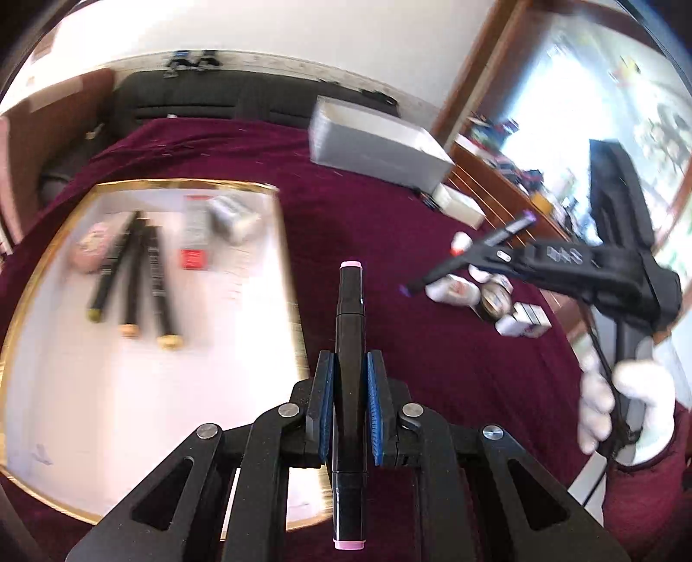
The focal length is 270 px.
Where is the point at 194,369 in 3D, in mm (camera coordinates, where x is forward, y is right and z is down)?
(157, -106, 53)

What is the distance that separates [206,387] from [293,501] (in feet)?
0.31

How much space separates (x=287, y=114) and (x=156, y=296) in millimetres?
1395

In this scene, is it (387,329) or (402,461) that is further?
(387,329)

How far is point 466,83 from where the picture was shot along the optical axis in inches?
45.38

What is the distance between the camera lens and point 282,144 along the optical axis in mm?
476

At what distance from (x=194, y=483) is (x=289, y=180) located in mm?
407

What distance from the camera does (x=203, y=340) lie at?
6.86 inches

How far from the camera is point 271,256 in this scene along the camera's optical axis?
0.733 feet

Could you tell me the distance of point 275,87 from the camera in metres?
1.06

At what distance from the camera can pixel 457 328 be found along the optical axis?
0.930 ft

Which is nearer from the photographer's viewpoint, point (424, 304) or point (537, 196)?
point (424, 304)

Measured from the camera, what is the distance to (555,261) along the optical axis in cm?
11.9

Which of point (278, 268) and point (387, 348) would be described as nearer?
point (278, 268)

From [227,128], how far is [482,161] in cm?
118.6

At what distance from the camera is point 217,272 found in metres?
0.22

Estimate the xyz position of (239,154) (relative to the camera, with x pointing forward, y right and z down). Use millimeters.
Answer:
(394, -188, -243)

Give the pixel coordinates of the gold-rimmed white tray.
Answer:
[26, 298]
